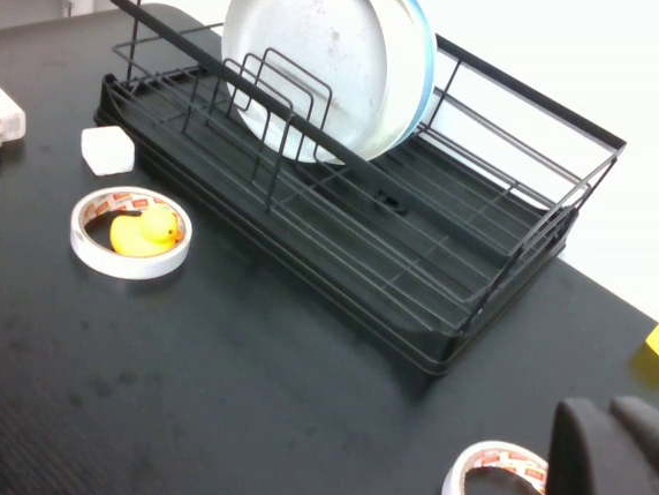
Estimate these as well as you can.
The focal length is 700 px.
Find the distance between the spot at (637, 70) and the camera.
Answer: 66.8 centimeters.
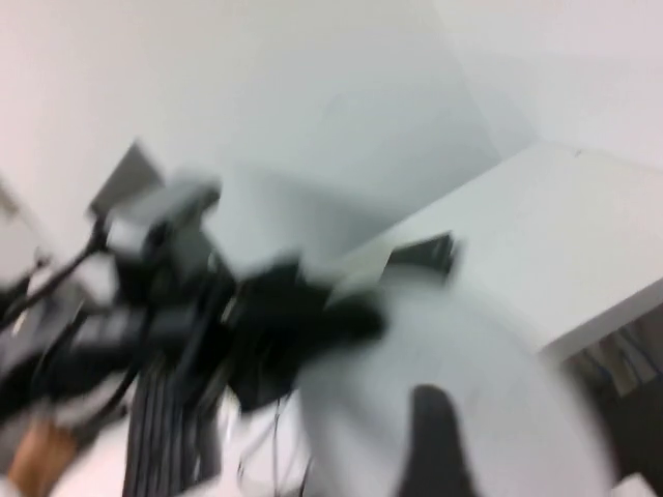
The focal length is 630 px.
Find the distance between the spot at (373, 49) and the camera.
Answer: 100.6 centimeters.
